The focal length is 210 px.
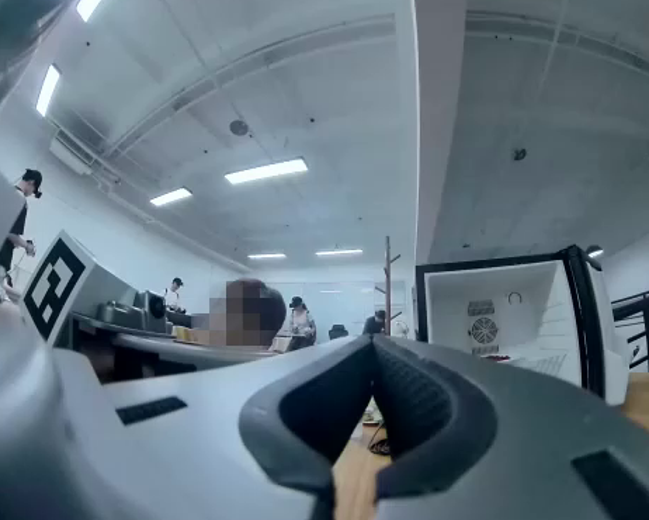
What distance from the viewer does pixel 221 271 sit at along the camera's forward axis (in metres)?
6.173

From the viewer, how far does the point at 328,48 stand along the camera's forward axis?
1497mm

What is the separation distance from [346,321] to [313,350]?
522.4 cm

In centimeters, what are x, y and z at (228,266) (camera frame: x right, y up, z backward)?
(-284.0, -21.7, -626.9)

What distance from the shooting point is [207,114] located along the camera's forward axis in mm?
2451

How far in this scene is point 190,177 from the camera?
380.4 centimetres

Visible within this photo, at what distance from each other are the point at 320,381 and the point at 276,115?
3.099 m

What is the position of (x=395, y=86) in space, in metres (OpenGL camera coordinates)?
(0.701, 1.926, -1.802)

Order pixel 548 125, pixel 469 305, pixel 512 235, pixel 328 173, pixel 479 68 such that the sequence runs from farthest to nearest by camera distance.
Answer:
1. pixel 512 235
2. pixel 328 173
3. pixel 548 125
4. pixel 479 68
5. pixel 469 305

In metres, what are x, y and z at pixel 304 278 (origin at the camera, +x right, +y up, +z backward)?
(-0.565, -0.524, -5.961)

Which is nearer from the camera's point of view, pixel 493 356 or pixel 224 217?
pixel 493 356

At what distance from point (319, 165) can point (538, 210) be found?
4.407m

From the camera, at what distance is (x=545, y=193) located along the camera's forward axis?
238.3 centimetres

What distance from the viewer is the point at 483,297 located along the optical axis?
55.6 centimetres

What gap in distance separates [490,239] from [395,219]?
2590 mm

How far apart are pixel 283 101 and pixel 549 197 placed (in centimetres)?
477.4

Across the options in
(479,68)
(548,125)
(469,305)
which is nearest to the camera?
(469,305)

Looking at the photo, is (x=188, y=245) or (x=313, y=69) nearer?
(x=313, y=69)

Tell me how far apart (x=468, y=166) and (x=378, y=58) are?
6.592 feet

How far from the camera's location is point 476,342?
1.728ft

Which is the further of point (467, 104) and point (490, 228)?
point (490, 228)

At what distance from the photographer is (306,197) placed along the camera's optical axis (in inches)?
158.18

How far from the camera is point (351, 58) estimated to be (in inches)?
62.58
